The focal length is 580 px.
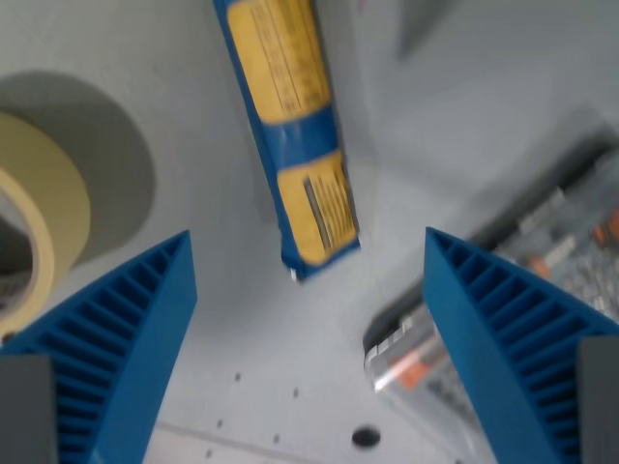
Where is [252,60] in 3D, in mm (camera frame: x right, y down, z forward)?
(-24, -73, 240)

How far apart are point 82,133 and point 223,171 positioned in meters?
0.068

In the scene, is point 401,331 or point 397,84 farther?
point 401,331

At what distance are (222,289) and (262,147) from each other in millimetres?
91

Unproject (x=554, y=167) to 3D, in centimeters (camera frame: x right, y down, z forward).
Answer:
(12.0, -3.5, 29.2)

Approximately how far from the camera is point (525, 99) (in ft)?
0.910

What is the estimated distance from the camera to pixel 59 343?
10.5cm

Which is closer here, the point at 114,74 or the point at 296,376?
the point at 114,74

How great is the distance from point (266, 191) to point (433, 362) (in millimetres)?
129

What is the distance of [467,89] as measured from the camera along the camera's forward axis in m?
0.275

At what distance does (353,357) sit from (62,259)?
0.165 metres

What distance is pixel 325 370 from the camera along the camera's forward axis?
34.0cm

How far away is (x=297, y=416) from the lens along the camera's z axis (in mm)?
354

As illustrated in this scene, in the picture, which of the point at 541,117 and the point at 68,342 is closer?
the point at 68,342

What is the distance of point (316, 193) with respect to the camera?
0.266 m

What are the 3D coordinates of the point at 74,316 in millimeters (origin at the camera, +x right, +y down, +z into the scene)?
(-44, 14, 109)

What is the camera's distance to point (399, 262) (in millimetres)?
312

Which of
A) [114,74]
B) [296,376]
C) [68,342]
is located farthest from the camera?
[296,376]

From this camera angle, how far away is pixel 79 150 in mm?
284

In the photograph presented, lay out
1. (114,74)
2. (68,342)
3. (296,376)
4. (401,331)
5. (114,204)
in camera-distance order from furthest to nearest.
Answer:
(296,376), (401,331), (114,204), (114,74), (68,342)

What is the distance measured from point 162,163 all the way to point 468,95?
15.1cm

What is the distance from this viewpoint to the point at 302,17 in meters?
0.235

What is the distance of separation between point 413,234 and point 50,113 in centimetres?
18.7
